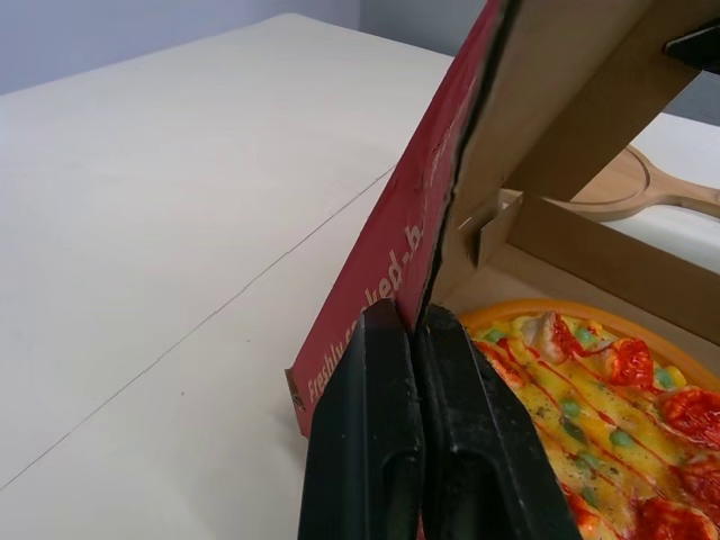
Query: What's the range from the camera to the spot at pixel 536,335? Answer in a sentence.
Result: It's roughly 0.247 meters from the lens.
Query: Which is nearer to the camera, would you say: the spot at pixel 627,70 or the spot at pixel 564,465? Answer in a sentence.
Result: The spot at pixel 564,465 is closest.
Query: Depth comparison between the spot at pixel 262,260 and the spot at pixel 488,370: which is farther? Answer in a sentence.
Result: My answer is the spot at pixel 262,260.
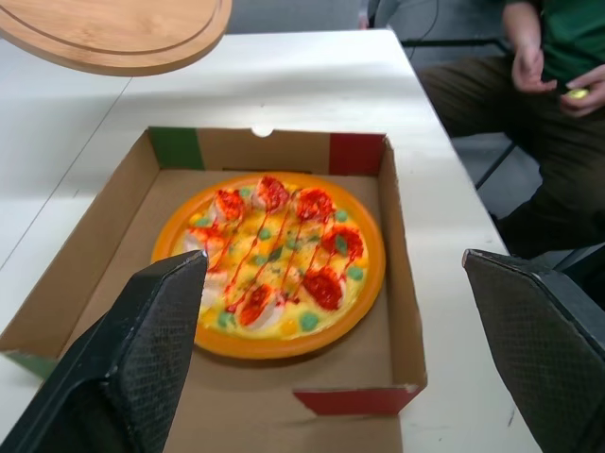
Query: What's the range from the camera to the spot at pixel 435,171? Answer in a sentence.
Result: It's roughly 0.363 meters from the lens.
Query: Which is nearer to the camera, would you say: the spot at pixel 205,203 or the spot at pixel 264,379? Answer in a sentence.
Result: The spot at pixel 264,379 is closest.
Query: Depth comparison between the spot at pixel 211,175 and the spot at pixel 525,273: which is farther? Answer in a sentence.
Result: My answer is the spot at pixel 211,175.
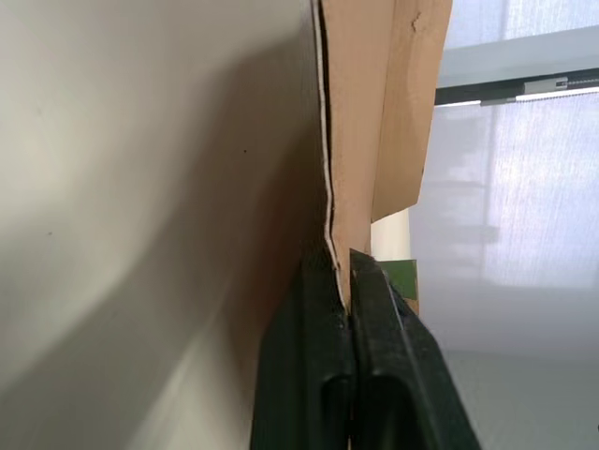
Query: What's the range from the camera to the spot at pixel 59,172? Answer in a sentence.
Result: It's roughly 0.066 meters from the lens.
Query: Which is nearer to the camera, would you say: the spot at pixel 16,336 or the spot at pixel 547,134? Answer in a sentence.
Result: The spot at pixel 16,336 is closest.
Query: Depth comparison between the spot at pixel 131,133 and the spot at pixel 530,125: which is farther? Answer in a sentence.
Result: My answer is the spot at pixel 530,125.
